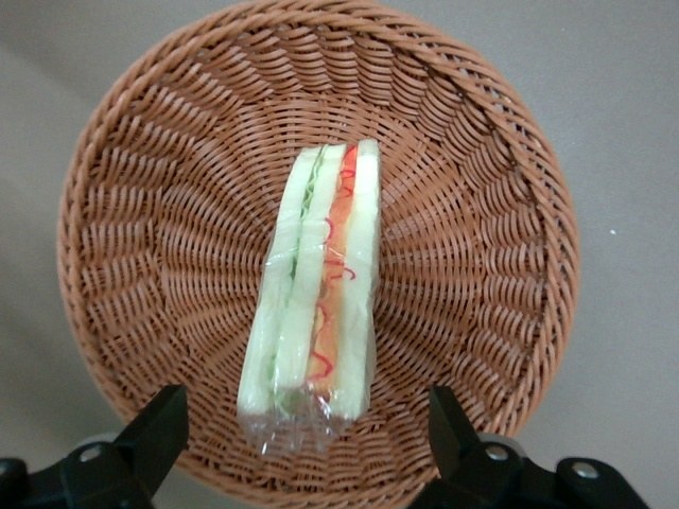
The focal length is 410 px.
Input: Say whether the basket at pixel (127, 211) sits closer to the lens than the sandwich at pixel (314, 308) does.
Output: nope
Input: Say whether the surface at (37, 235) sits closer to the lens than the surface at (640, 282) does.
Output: nope
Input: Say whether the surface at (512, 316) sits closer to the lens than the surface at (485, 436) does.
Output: nope
